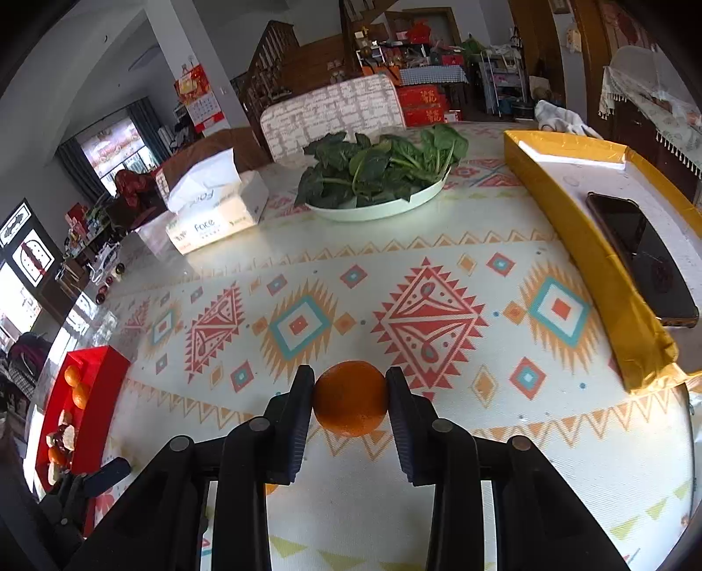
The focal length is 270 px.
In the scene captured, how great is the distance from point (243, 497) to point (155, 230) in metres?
0.731

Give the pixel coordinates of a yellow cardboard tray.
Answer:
(584, 246)

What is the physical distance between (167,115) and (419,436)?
771.2cm

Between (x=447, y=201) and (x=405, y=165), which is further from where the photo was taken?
(x=447, y=201)

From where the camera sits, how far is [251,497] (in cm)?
4.8

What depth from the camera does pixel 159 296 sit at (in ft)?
1.000

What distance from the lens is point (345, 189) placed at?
25.1 cm

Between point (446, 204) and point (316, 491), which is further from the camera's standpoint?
point (446, 204)

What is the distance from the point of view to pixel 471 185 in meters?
0.249

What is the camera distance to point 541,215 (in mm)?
191

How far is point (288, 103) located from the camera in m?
0.616

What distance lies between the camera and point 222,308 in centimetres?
23.8

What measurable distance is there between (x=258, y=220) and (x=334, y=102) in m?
0.546

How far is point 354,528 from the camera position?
98 mm

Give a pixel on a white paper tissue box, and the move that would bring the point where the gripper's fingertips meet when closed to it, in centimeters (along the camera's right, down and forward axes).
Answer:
(211, 211), offset (-17.5, -15.4, 17.1)

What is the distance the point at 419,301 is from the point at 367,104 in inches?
27.60

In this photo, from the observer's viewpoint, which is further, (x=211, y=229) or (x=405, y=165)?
(x=211, y=229)

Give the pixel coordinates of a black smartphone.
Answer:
(643,259)

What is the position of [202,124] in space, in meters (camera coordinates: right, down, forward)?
(-1.389, -1.716, 1.891)

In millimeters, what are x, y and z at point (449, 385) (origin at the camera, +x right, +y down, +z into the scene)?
(56, 44, 133)
